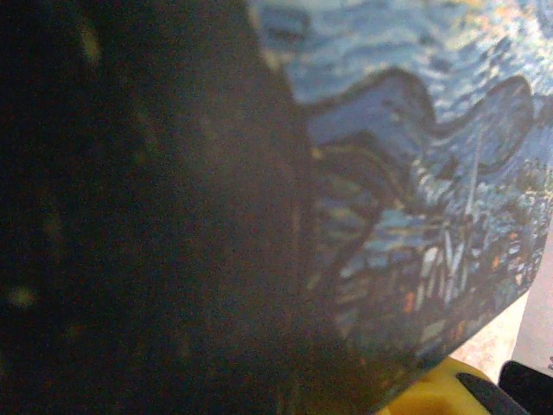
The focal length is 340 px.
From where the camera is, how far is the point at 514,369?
0.451 feet

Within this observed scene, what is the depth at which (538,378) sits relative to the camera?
0.128 m

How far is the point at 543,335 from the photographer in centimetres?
54.1
